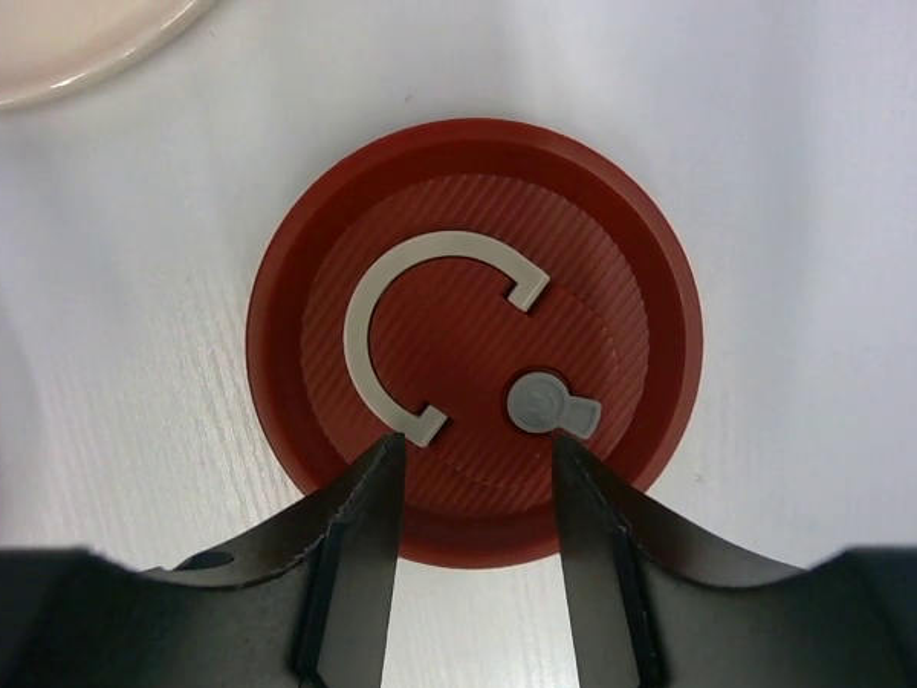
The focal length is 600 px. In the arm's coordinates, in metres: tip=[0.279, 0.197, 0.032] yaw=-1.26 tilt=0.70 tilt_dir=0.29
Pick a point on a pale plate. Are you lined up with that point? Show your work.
Pale plate: pixel (52, 46)
Going straight down, the gripper lands at: (477, 434)
Offset right in the image ≈ -0.098 m
Offset up in the image ≈ 0.097 m
Image right, in the arm's axes = (cos(yaw), sin(yaw)) = (cos(-1.26), sin(-1.26)) = (0.306, -0.952)
Image up, in the arm's axes = (-sin(yaw), cos(yaw)) = (0.952, 0.306)
Move = offset right × image right + offset up × image up = -0.098 × (0.306, -0.952) + 0.097 × (0.952, 0.306) = (0.062, 0.123) m
Target = tip + move = (0.279, 0.197) + (0.062, 0.123) = (0.341, 0.320) m
Distance to move = √(0.062² + 0.123²) = 0.138 m
Lined up (within 0.02 m)? 0.138 ≥ 0.02, so no
